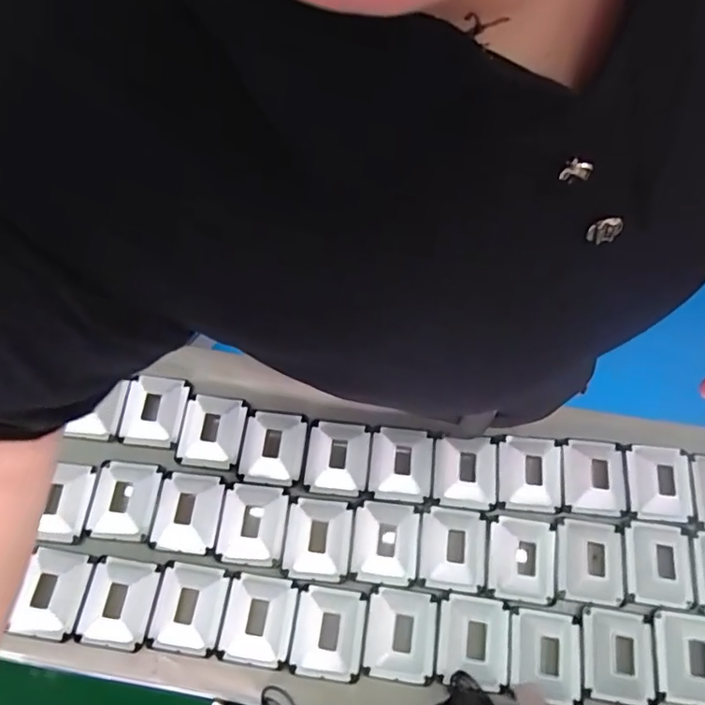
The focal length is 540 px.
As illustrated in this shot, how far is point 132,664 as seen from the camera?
1.705 feet

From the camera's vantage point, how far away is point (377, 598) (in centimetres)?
53.7

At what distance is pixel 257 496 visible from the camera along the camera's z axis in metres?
0.574

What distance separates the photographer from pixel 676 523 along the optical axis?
0.571m

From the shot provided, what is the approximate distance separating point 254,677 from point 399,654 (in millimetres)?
139

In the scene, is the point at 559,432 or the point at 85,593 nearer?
the point at 85,593

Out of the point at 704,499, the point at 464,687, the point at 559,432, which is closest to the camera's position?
the point at 464,687

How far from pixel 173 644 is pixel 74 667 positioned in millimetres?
92

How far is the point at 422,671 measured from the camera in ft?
1.686

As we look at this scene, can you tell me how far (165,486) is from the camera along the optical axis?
580 mm

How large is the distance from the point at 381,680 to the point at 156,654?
0.216 metres

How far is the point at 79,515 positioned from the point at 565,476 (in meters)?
0.517

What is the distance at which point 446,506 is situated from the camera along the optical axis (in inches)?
22.62

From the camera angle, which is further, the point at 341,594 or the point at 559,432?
the point at 559,432

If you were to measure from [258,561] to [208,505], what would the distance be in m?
0.078

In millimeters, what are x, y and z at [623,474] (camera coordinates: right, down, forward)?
(292, 131, 584)

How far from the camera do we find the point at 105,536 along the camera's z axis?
1.848 feet

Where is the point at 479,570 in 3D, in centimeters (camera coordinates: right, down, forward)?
(12.8, 22.0, 54.7)

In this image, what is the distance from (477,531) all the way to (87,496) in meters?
0.414

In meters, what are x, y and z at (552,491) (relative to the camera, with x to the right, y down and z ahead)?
(0.212, 0.147, 0.575)

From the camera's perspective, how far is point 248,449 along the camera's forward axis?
1.964 ft

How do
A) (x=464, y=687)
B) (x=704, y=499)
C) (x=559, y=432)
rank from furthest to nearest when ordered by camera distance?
1. (x=559, y=432)
2. (x=704, y=499)
3. (x=464, y=687)

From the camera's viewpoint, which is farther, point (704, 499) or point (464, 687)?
point (704, 499)
